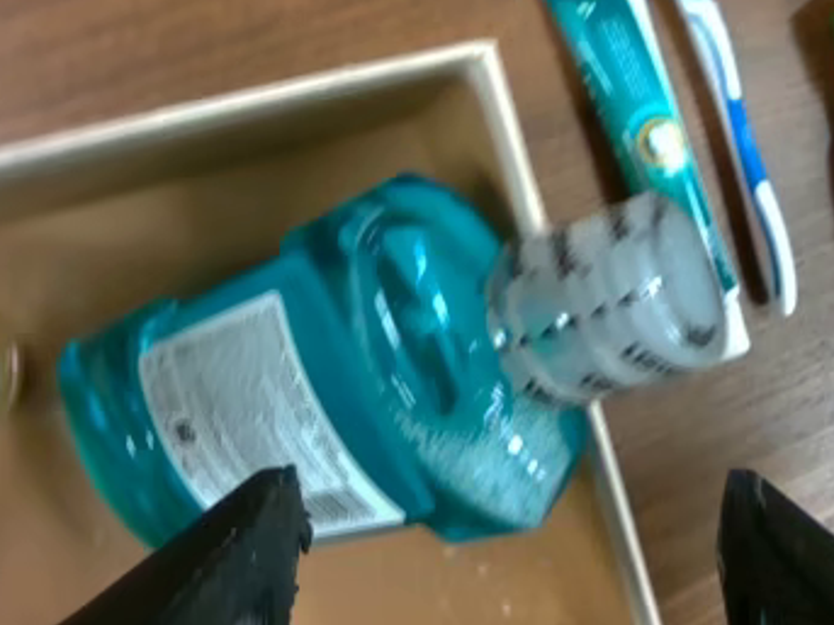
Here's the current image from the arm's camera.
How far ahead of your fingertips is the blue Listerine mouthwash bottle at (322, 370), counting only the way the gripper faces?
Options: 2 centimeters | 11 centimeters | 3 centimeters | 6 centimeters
6 centimeters

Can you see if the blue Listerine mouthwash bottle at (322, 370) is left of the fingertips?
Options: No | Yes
Yes

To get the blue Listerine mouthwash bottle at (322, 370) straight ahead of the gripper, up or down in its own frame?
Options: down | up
down

